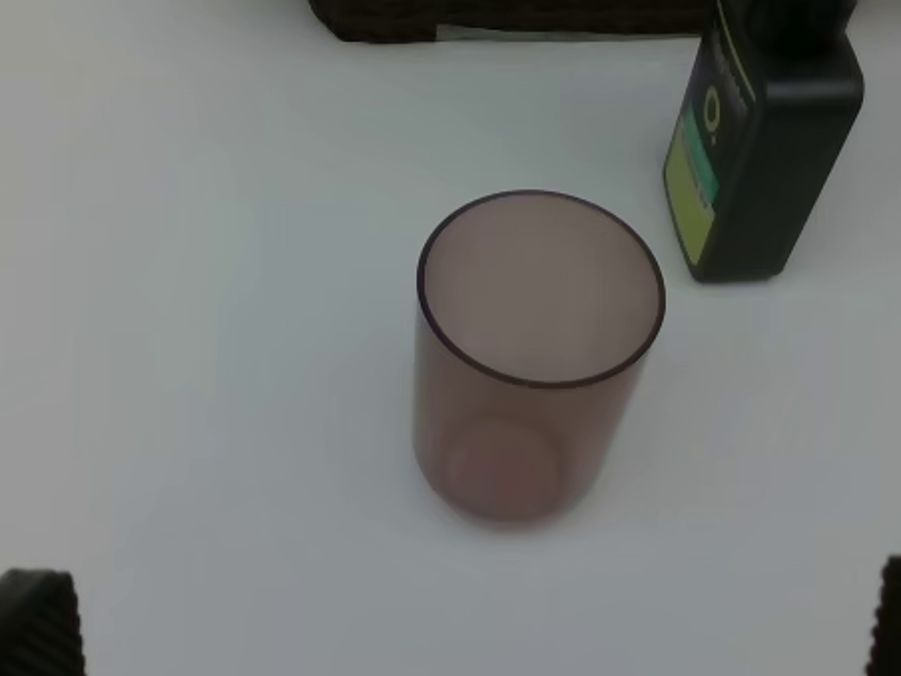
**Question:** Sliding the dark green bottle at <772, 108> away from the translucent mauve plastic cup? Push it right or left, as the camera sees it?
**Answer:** Right.

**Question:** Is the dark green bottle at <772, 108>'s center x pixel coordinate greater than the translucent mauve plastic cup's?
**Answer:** Yes.

